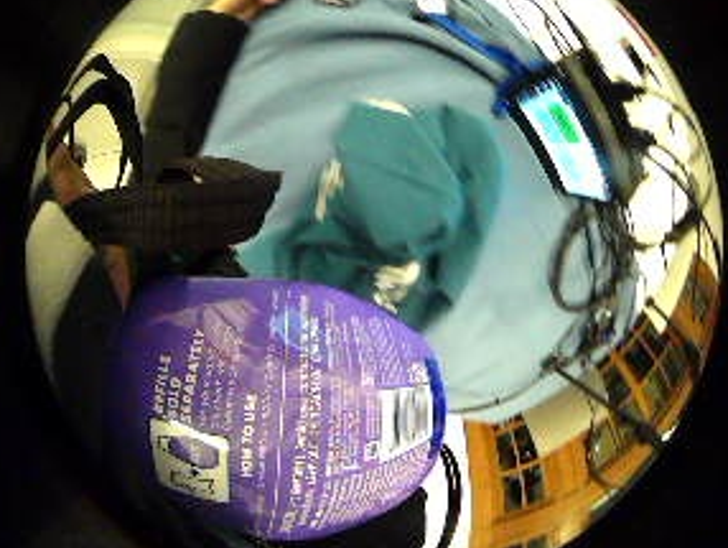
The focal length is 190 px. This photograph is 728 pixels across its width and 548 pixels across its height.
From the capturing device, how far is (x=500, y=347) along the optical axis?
250mm

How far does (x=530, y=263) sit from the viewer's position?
0.183 metres

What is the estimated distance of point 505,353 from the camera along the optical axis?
25.4cm

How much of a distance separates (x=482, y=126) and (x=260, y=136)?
0.234m

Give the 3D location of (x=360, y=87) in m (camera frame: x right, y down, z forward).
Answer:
(-0.006, -0.177, 0.138)

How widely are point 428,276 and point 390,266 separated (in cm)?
3.9

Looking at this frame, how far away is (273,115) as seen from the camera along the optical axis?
162 mm

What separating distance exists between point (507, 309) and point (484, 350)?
7.9cm

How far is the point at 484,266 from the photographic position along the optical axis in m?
0.196

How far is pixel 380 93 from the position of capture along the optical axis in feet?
0.450

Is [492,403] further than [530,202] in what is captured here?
Yes

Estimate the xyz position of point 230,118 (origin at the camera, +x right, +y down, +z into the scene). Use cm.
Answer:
(-17.0, -18.6, 16.5)

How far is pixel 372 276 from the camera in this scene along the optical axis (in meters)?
0.189

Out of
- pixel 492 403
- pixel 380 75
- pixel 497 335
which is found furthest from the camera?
pixel 492 403

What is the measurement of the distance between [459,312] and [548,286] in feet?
0.419

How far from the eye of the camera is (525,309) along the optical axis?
0.695 ft

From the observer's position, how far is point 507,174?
0.486 feet

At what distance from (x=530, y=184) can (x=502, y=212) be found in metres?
0.045

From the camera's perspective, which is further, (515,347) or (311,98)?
(515,347)

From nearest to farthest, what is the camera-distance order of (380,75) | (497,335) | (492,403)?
(380,75)
(497,335)
(492,403)

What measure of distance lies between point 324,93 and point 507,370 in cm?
47.8

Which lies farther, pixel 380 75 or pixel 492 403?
pixel 492 403

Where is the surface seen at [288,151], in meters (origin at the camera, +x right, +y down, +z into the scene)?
(-0.083, -0.129, 0.180)
